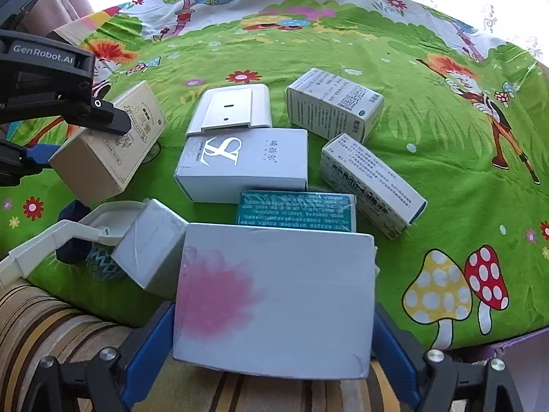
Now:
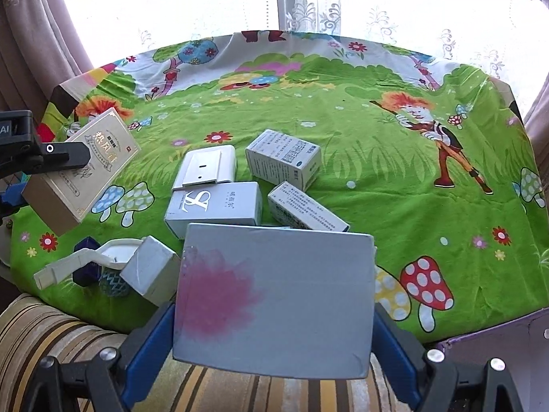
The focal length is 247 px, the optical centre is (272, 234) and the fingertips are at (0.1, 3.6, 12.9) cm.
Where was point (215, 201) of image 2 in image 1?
[249, 152]
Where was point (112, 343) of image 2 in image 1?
[112, 343]
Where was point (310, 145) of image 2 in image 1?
[371, 92]
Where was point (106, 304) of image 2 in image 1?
[97, 288]
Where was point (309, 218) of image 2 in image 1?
[379, 185]
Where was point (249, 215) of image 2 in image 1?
[297, 173]
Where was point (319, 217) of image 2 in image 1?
[392, 185]
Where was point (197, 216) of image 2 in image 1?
[222, 171]
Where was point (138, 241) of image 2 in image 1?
[139, 204]
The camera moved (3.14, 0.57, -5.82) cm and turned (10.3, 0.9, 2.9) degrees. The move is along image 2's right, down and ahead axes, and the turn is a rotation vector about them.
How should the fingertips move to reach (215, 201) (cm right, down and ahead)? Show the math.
Match in image 1: (249, 152)
Lens distortion: small
Without the rotation = (249, 152) rotated by (-10.3, -0.9, -2.9) degrees = (243, 200)
Shift in x = 243 - 215 = 28 px
Pixels from centre = 243 - 272 = -29 px
Depth = (focal length * move right - pixels from centre * move ahead) / shift = (247 * 3.14 - (-29) * (-5.82)) / 28 = (775.58 - 168.78) / 28 = 606.8 / 28 = 21.7 cm
Right of the camera: about -5.2 cm
Down from the camera: about -2.9 cm
Offset = (right, down, depth) - fingertips = (-5.2, -2.9, 21.7) - (0.1, 3.6, 12.9) = (-5.3, -6.5, 8.8) cm
Between the fingers? no
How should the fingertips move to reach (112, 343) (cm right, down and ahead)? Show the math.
Match in image 1: (112, 343)
Lens distortion: significant, but it mostly cancels in the depth
Without the rotation = (112, 343) rotated by (-10.3, -0.9, -2.9) degrees = (96, 412)
Shift in y = 412 - 343 = 69 px
Pixels from centre = 412 - 234 = 178 px
Depth = (focal length * move down - pixels from centre * move ahead) / shift = (247 * 0.57 - 178 * (-5.82)) / 69 = (140.79 - (-1035.96)) / 69 = 1176.75 / 69 = 17.1 cm
Right of the camera: about -14.4 cm
Down from the camera: about 9.8 cm
Offset = (right, down, depth) - fingertips = (-14.4, 9.8, 17.1) - (0.1, 3.6, 12.9) = (-14.5, 6.2, 4.2) cm
Between the fingers? no
